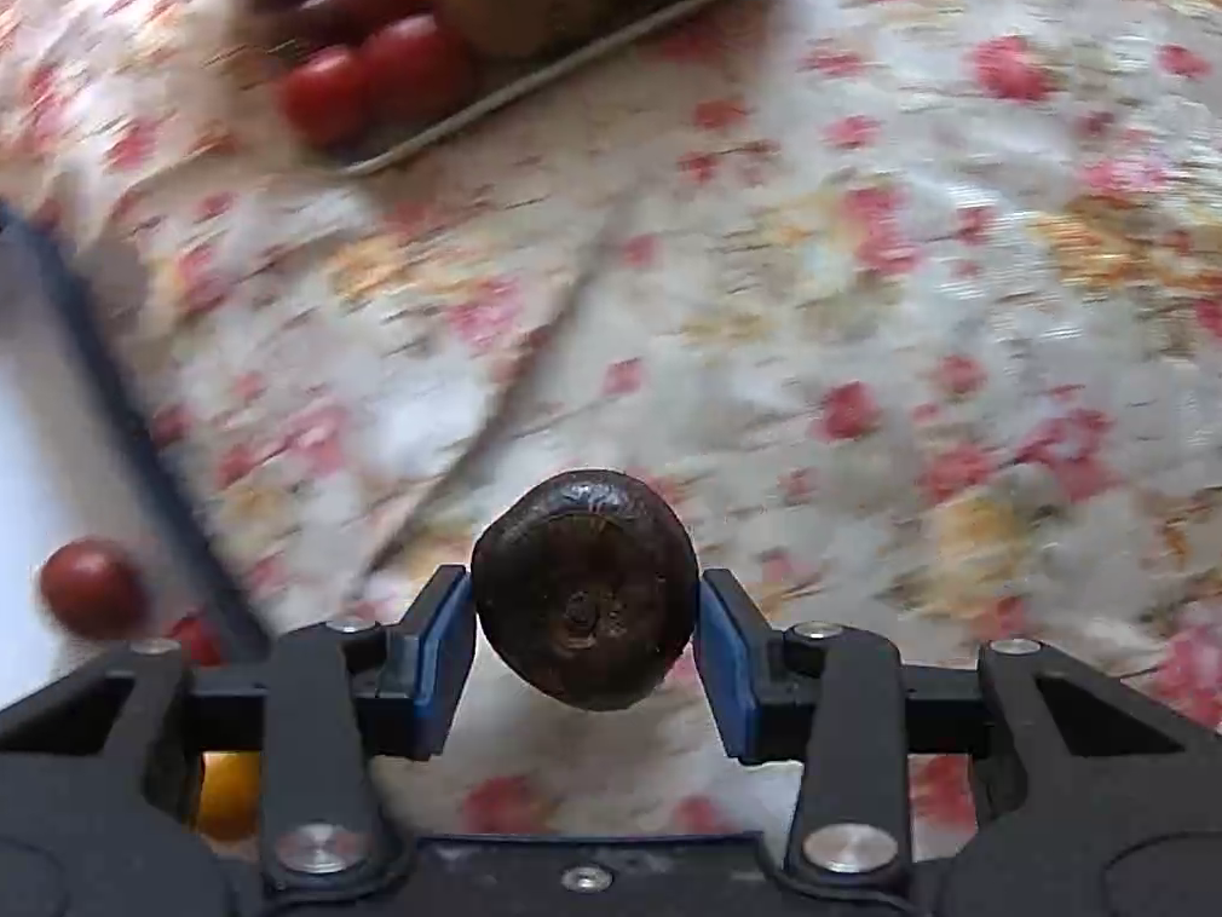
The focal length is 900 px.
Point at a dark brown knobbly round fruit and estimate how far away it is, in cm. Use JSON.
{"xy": [584, 590], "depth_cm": 12.6}
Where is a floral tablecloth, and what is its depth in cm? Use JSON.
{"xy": [1053, 252], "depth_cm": 21.4}
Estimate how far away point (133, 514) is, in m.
0.288
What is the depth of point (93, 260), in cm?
31.6
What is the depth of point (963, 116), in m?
0.234
